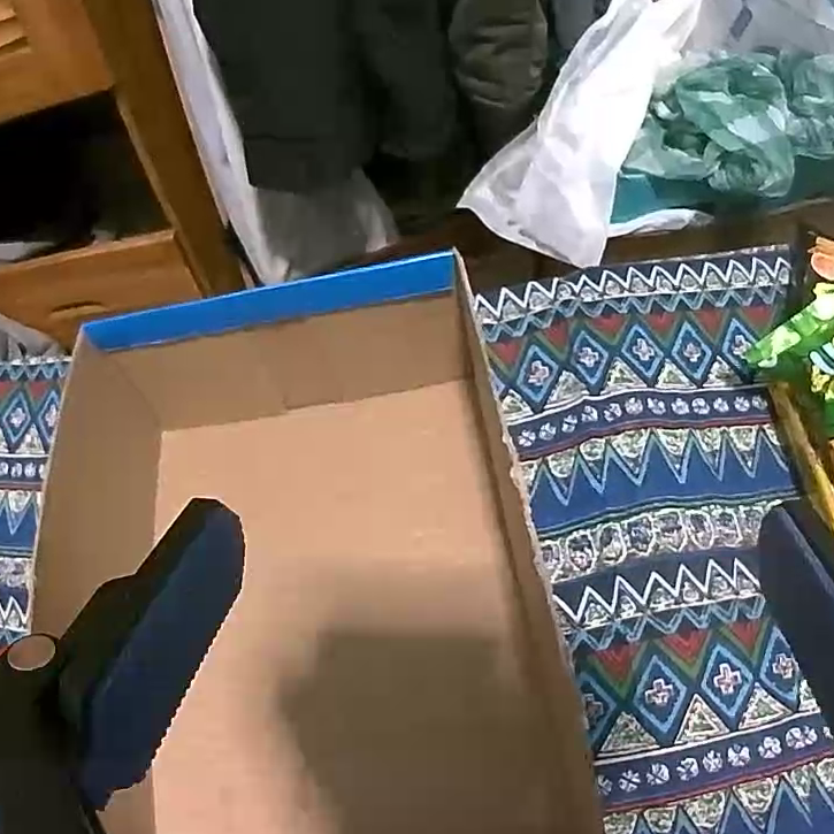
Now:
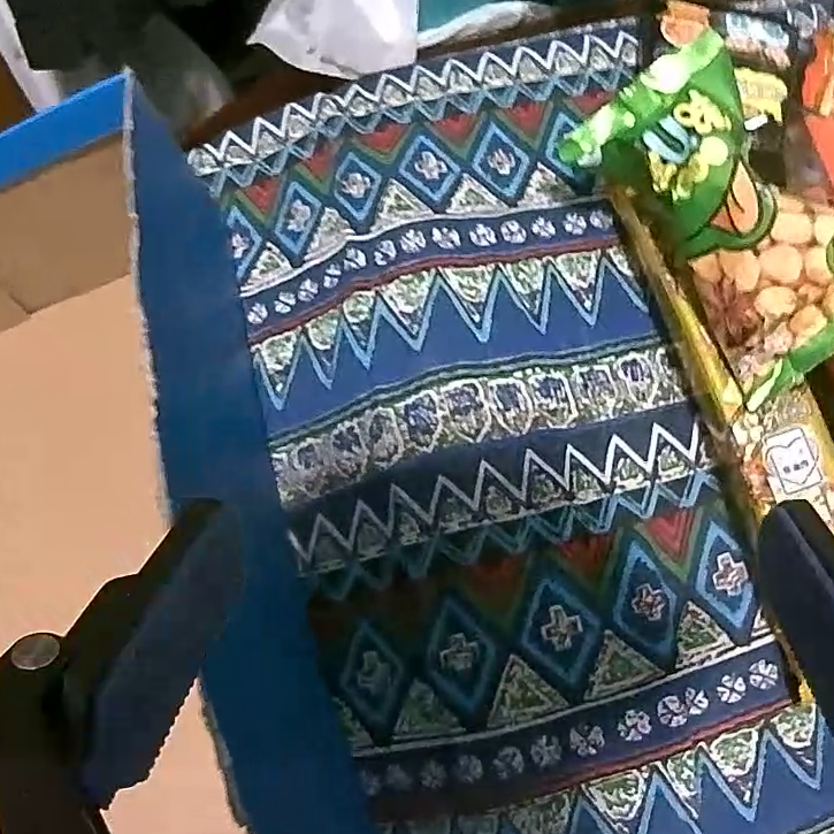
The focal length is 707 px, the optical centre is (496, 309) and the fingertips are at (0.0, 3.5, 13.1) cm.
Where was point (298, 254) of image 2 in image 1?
[538, 403]
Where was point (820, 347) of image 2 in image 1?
out of view
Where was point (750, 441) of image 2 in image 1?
out of view
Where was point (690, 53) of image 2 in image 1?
out of view
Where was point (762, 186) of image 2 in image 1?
out of view
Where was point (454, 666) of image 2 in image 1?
[655, 702]
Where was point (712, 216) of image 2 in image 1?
out of view
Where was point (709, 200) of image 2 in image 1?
out of view
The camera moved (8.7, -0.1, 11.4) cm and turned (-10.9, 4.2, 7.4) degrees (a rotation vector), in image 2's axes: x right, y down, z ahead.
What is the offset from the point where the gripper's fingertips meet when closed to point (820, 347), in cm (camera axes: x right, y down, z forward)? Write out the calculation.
In image 1: out of view, so can't triangulate
Depth by eye ≈ 23.3 cm
Right of the camera ≈ 11.6 cm
Down from the camera ≈ 1.4 cm
From the fingertips = (right, down, depth) − fingertips = (11.6, 1.4, 23.3) − (0.0, 3.5, 13.1) = (11.6, -2.1, 10.2) cm
Is that point where the fingertips would close? no
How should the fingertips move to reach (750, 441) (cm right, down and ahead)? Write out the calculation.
In image 1: out of view, so can't triangulate
Depth by eye ≈ 23.5 cm
Right of the camera ≈ 9.0 cm
Down from the camera ≈ 4.6 cm
From the fingertips = (right, down, depth) − fingertips = (9.0, 4.6, 23.5) − (0.0, 3.5, 13.1) = (9.0, 1.1, 10.4) cm
Is that point where the fingertips would close? no
